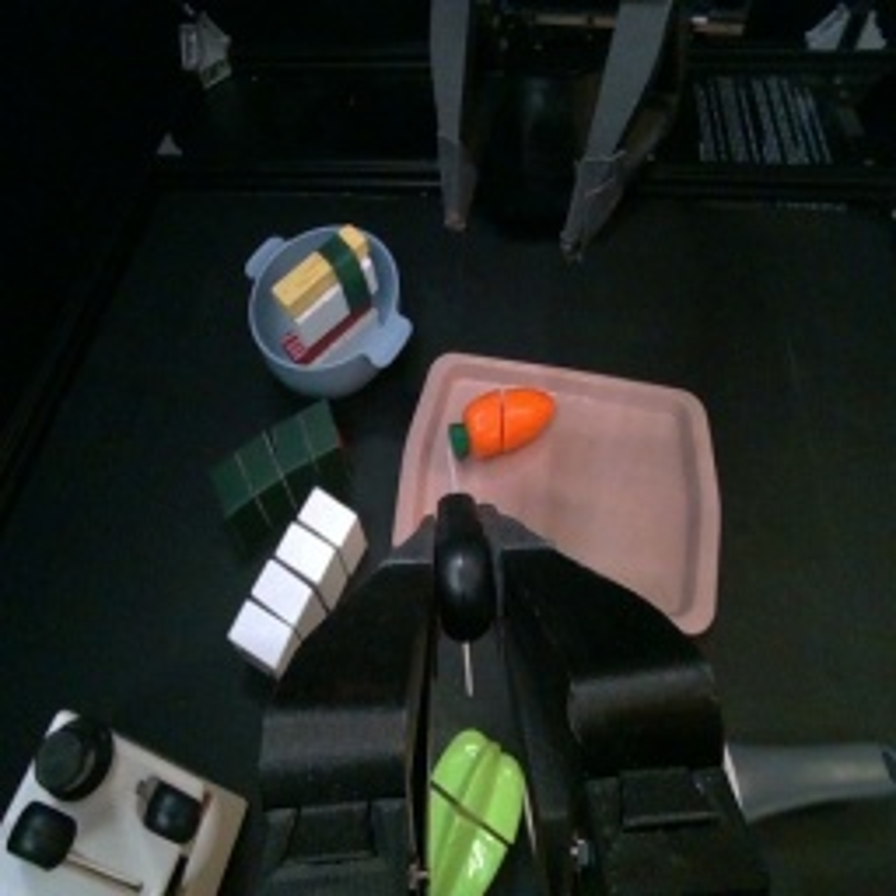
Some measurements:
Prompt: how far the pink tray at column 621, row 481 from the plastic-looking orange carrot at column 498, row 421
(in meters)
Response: 0.094 m

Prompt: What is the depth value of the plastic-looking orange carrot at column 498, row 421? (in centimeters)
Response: 38.6 cm

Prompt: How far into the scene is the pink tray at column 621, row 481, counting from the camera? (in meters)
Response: 0.393 m

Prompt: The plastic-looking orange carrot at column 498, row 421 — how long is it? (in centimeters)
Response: 6.0 cm

